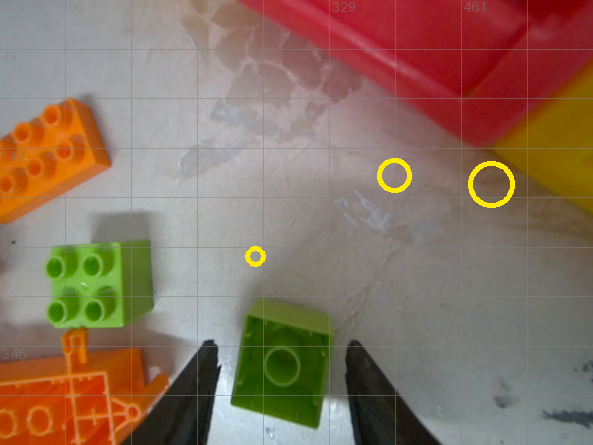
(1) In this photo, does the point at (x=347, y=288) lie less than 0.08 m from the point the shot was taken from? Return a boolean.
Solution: False
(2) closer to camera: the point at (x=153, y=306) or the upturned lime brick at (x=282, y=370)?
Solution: upturned lime brick at (x=282, y=370)
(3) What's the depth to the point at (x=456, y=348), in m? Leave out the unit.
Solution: 0.107
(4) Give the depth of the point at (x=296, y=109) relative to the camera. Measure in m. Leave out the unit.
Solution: 0.111
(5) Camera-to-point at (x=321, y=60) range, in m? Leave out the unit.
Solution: 0.111
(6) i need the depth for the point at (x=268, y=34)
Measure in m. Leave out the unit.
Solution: 0.112
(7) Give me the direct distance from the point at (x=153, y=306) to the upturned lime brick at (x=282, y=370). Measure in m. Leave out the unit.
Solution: 0.067
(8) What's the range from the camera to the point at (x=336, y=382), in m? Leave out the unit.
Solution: 0.110
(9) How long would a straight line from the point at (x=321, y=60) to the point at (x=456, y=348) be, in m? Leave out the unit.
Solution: 0.127
